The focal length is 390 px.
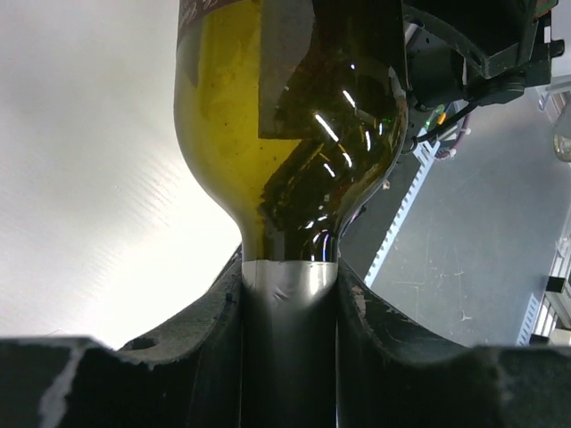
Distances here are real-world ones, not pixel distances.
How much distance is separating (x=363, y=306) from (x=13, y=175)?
0.750 feet

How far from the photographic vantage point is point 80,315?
249mm

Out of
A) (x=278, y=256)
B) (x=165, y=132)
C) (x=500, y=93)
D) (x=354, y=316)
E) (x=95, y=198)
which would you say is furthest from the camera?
(x=500, y=93)

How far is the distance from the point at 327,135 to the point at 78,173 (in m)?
0.20

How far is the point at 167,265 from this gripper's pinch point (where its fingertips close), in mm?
160

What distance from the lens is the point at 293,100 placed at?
0.334 ft

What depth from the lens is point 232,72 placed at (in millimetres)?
104

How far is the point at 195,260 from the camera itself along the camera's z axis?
295 mm

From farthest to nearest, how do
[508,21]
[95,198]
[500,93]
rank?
[500,93] → [95,198] → [508,21]

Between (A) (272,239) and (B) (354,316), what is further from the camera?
(A) (272,239)

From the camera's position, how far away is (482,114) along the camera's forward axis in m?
0.53

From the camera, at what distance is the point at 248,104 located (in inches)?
4.08

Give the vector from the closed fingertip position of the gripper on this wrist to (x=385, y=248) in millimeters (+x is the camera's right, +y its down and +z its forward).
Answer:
(106, 18, 262)

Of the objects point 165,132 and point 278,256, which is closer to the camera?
point 278,256

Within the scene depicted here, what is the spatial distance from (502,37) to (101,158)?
23.4 cm

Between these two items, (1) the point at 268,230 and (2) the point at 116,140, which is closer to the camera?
(1) the point at 268,230

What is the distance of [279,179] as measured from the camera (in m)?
0.10

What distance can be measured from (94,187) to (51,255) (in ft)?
0.16

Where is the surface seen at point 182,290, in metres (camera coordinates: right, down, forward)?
(-0.077, 0.057, 0.289)

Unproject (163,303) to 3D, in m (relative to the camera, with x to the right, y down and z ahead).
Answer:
(-0.088, 0.065, 0.281)

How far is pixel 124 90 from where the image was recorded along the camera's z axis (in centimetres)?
26.3

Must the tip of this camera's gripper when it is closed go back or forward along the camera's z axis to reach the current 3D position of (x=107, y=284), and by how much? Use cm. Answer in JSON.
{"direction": "forward", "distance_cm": 11.0}

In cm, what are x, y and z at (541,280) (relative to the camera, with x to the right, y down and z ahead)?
(43.9, 11.4, 64.6)

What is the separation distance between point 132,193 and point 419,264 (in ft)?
1.07

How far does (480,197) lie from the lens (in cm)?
52.7

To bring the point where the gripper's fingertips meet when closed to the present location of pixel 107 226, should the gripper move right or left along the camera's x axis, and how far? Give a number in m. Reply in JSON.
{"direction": "left", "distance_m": 0.120}

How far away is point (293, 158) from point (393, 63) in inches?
1.69
